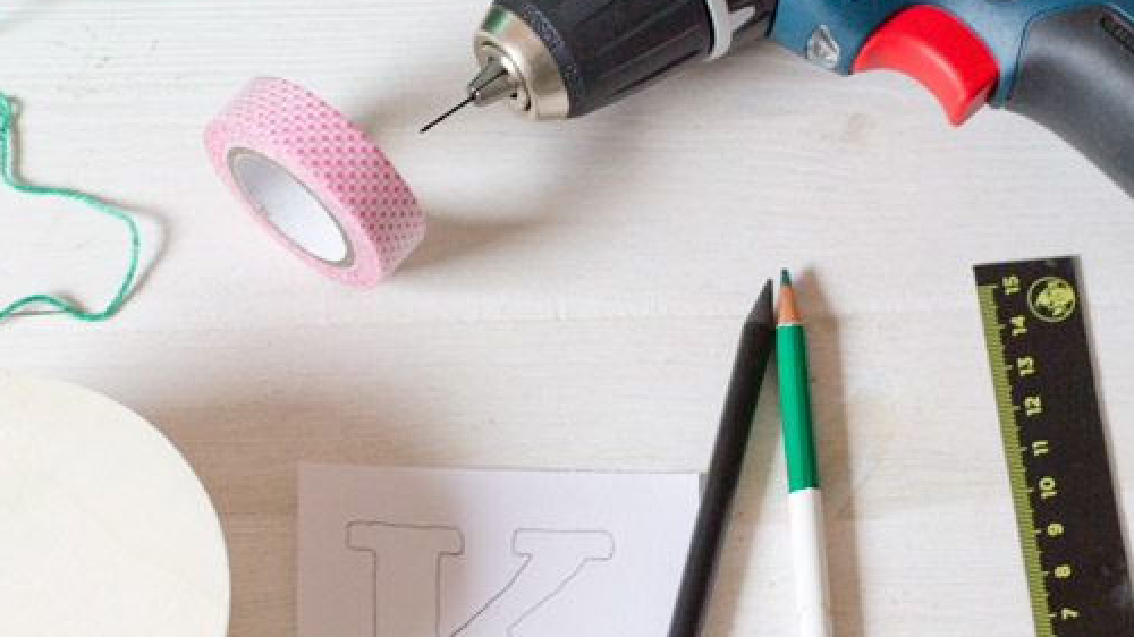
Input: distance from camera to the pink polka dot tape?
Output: 0.64m
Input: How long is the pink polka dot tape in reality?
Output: 0.05m
